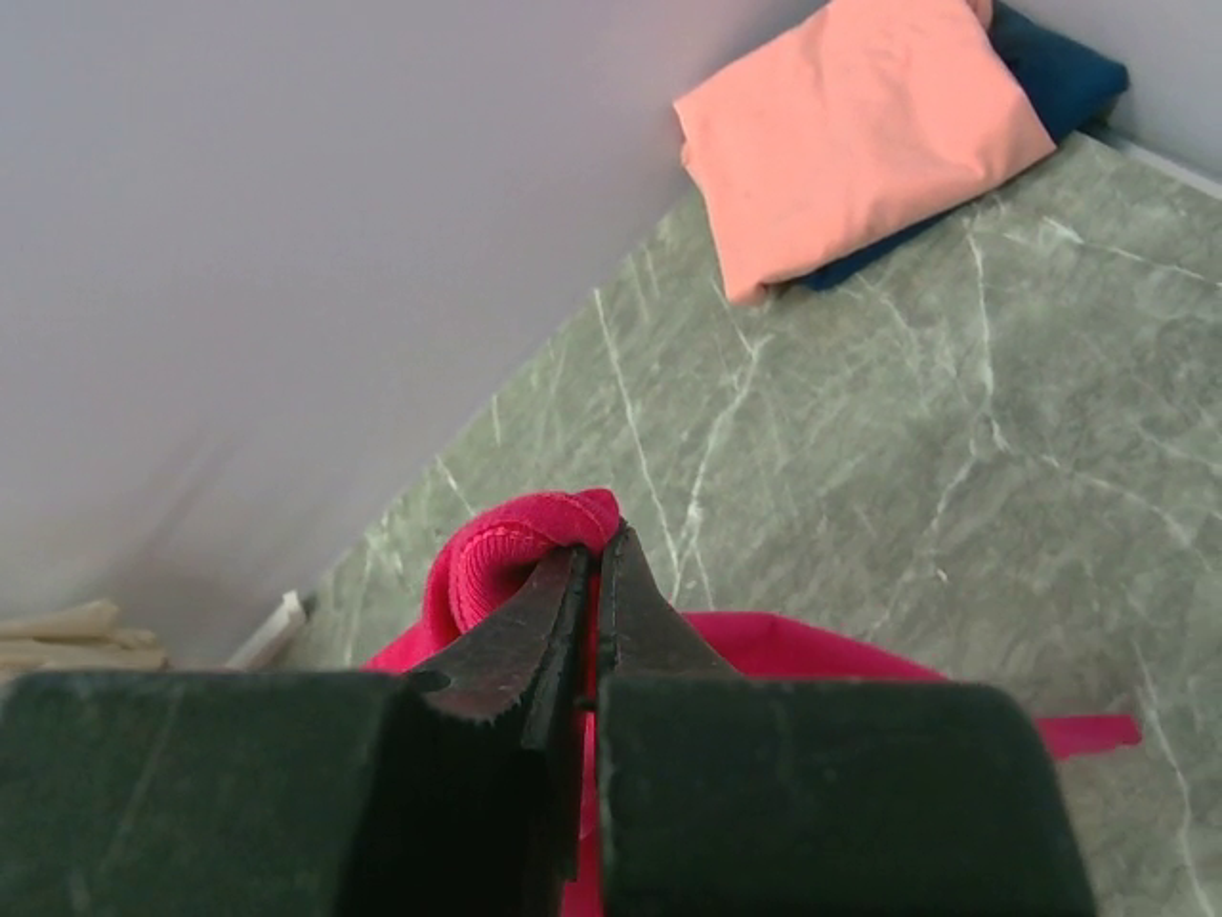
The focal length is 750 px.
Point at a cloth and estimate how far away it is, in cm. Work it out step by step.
Position in the image: (881, 115)
Edge pixels: (701, 192), (996, 56)
Span in the image = sqrt((996 - 701)**2 + (192 - 56)**2) = 325 px
Real span ~ 22.4 cm
Distance from the camera = focal length * real span / span in the image = 750 * 22.4 / 325 = 51.7 cm
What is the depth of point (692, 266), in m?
0.663
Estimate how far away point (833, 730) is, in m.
0.032
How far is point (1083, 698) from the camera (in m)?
0.384
